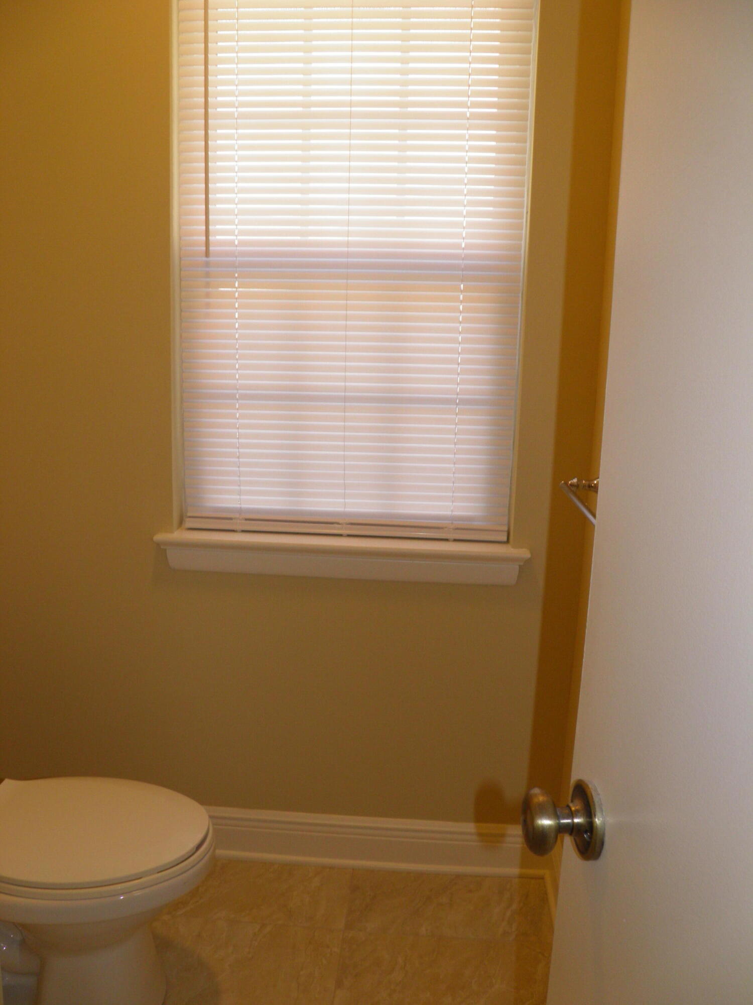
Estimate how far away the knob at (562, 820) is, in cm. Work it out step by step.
Endpoints: (521, 821), (604, 821)
Physical size ≈ 7.1 cm
Size in pixels = 604 − 521 = 83 px
Focal length ≈ 810 px
Depth = focal length × physical size ÷ size in pixels = 810 × 7.1 ÷ 83 = 69.3 cm
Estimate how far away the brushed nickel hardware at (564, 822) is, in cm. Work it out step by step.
Endpoints: (521, 819), (603, 819)
Physical size ≈ 7.1 cm
Size in pixels = 603 − 521 = 82 px
Depth = focal length × physical size ÷ size in pixels = 810 × 7.1 ÷ 82 = 70.1 cm
